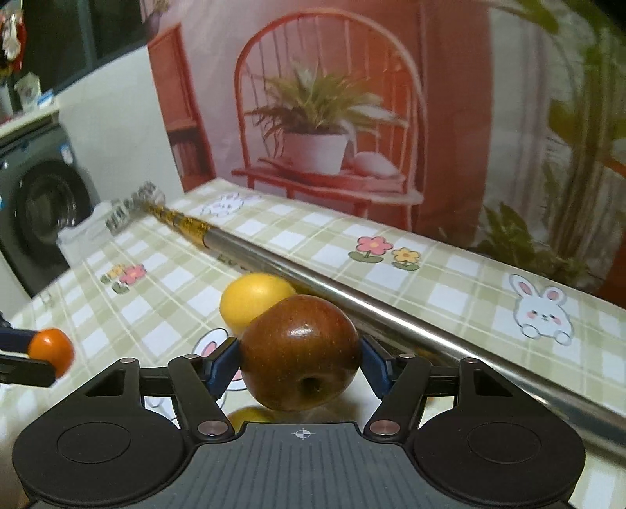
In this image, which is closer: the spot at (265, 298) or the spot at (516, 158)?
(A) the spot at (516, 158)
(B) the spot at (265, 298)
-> (B) the spot at (265, 298)
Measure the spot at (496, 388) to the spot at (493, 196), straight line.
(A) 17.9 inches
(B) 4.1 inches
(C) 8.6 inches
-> (A) 17.9 inches
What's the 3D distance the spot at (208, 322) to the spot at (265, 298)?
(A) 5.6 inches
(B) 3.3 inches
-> (B) 3.3 inches
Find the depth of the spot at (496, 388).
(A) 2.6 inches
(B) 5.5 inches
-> (A) 2.6 inches
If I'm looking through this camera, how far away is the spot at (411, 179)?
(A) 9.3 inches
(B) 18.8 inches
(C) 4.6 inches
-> (B) 18.8 inches
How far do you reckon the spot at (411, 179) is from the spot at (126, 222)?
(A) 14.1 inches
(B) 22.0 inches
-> (B) 22.0 inches
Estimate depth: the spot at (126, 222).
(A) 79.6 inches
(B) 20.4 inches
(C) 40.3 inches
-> (B) 20.4 inches
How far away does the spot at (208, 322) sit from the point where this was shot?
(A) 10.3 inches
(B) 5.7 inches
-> (A) 10.3 inches
